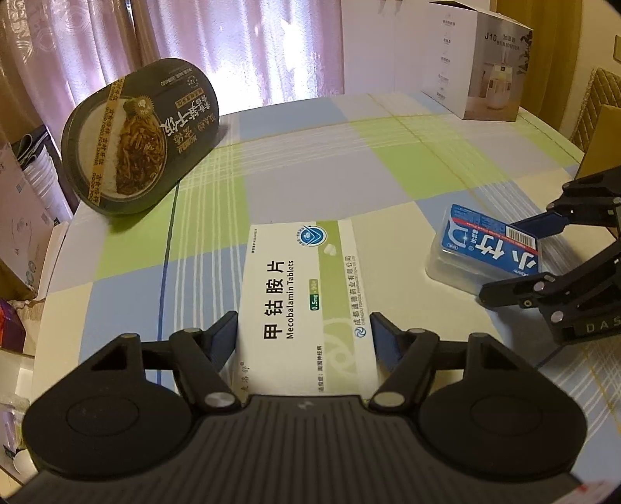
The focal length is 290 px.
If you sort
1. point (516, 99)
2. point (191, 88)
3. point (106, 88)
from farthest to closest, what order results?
point (516, 99) → point (191, 88) → point (106, 88)

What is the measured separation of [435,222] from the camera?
0.745 feet

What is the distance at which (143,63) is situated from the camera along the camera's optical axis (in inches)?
32.88

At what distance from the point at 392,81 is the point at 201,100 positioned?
30.43 inches

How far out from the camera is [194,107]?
0.953ft

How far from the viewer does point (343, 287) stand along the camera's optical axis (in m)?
0.162

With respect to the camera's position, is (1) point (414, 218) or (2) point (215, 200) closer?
(1) point (414, 218)

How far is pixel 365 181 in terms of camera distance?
0.269 meters

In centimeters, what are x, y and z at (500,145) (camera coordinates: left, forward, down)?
(-27.2, 32.0, -14.2)

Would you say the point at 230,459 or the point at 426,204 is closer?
the point at 230,459

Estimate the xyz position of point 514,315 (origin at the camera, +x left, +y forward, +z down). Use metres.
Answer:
(-0.148, 0.162, 0.049)

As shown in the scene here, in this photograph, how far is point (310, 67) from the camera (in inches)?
43.24

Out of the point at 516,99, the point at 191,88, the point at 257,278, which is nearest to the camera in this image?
the point at 257,278

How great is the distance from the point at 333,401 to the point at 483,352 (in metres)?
0.055

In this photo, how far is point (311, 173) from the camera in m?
0.281

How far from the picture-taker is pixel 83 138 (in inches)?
7.14

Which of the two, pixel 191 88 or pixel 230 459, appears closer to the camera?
pixel 230 459

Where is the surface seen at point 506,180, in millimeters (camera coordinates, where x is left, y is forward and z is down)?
(-226, 265, -75)

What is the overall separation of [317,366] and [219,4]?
50.15 inches

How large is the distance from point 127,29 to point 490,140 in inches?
47.71

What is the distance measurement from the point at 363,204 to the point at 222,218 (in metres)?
0.122

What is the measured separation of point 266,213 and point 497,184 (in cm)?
24.6

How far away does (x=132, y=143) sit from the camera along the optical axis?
0.749 feet
